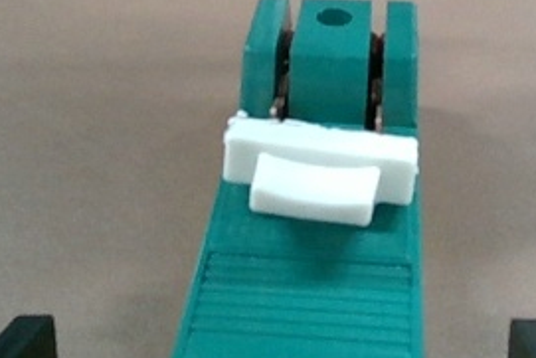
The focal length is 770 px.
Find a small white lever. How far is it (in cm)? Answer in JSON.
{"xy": [319, 167], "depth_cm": 15.5}
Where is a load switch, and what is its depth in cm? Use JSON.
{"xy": [307, 269], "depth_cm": 14.4}
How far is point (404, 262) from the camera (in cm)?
14.6
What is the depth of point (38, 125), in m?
0.229
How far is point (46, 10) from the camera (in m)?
0.287
